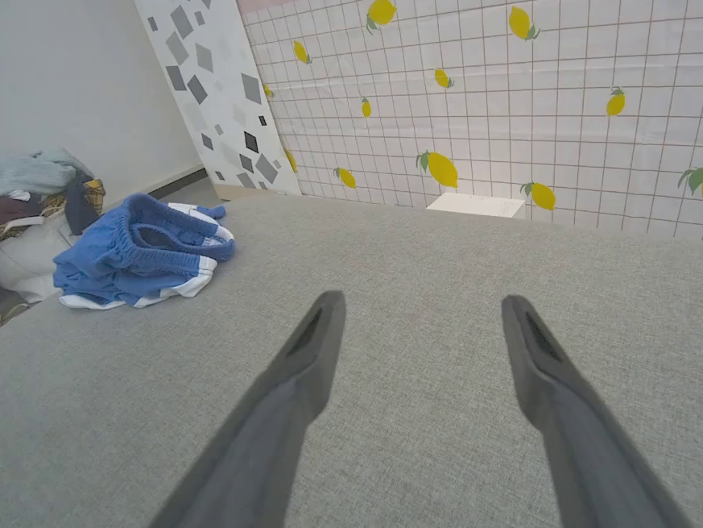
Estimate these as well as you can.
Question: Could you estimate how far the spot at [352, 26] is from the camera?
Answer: roughly 93.0 cm

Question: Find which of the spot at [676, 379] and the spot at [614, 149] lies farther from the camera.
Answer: the spot at [614, 149]

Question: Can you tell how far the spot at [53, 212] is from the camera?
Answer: roughly 135.3 cm

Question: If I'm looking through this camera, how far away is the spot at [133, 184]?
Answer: roughly 194.1 cm

